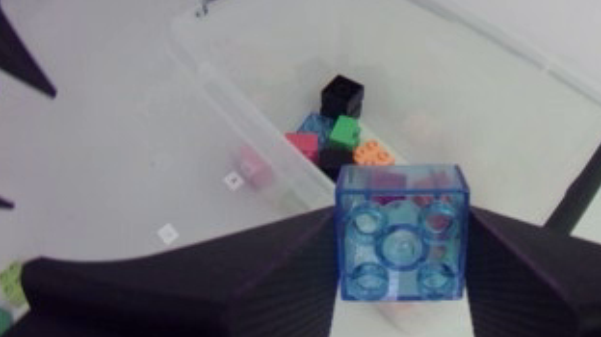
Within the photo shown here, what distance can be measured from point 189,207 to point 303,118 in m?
0.15

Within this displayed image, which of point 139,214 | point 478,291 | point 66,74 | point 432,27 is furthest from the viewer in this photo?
point 66,74

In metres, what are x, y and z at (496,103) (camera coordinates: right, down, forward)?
(0.148, -0.048, 0.308)

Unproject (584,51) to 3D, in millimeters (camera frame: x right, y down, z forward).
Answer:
(345, -139, 441)

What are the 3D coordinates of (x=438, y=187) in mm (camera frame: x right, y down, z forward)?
(31, 5, 96)

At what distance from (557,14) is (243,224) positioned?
433mm

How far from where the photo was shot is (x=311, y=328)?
0.08 metres

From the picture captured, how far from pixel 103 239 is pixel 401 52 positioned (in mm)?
333

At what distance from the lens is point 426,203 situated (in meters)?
0.10

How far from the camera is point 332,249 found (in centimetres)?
9.8

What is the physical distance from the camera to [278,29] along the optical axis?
0.36 meters

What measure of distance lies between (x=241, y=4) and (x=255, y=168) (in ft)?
0.47

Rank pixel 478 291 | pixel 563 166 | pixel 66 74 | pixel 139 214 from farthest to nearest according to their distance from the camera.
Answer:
pixel 66 74 > pixel 139 214 > pixel 563 166 > pixel 478 291

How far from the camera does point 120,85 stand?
1.698ft

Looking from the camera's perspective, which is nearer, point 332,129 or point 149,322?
point 149,322

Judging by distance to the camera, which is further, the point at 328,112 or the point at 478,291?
the point at 328,112

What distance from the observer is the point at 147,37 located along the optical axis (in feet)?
1.88

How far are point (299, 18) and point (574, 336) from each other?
0.36 meters

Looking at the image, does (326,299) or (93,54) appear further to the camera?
(93,54)

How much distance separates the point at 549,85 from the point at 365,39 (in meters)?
0.18

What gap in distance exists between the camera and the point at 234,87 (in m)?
0.25

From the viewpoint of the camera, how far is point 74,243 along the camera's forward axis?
0.39 meters

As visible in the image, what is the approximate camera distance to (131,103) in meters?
0.50
